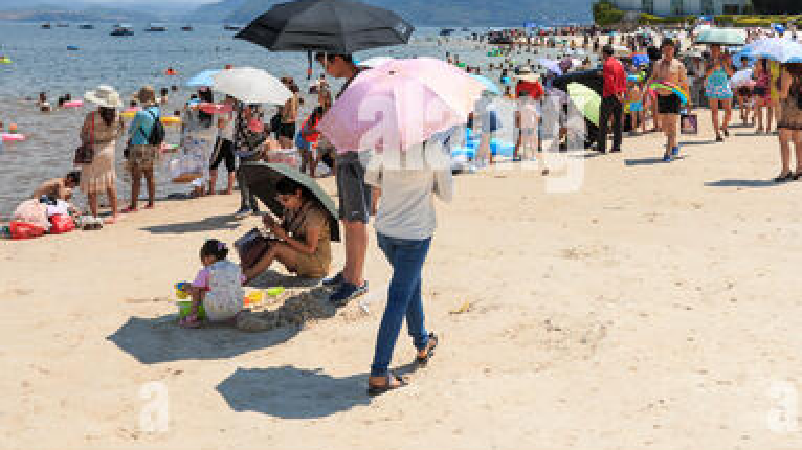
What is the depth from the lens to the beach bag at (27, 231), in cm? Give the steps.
Opposite edges: (8, 230), (47, 230)
True span across the line of sight: about 42.2 cm
Span in the image = 47 - 8 = 39 px
Focal length: about 850 px
Distance = focal length * true span / span in the image = 850 * 42.2 / 39 = 919.7 cm
